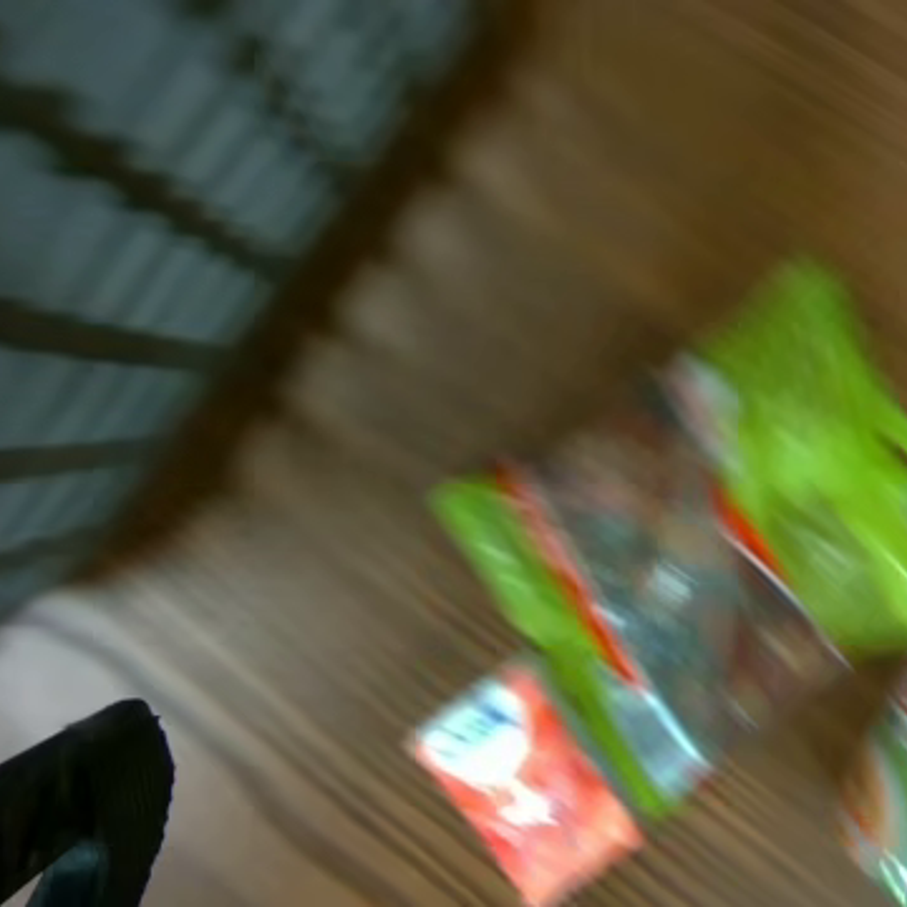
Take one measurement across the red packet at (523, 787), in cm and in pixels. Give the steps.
Real size ≈ 4.6 cm
Edges: (472, 822), (581, 749)
Size in pixels = √((581 - 472)² + (822 - 749)²) = 131 px
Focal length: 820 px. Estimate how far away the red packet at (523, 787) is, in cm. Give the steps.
Depth = focal length · real size / size in pixels = 820 · 4.6 / 131 = 28.8 cm
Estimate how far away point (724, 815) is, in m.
0.315
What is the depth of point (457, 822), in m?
0.315
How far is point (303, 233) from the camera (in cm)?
30.3
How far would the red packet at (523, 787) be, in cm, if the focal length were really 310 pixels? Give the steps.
Depth = focal length · real size / size in pixels = 310 · 4.6 / 131 = 10.9 cm
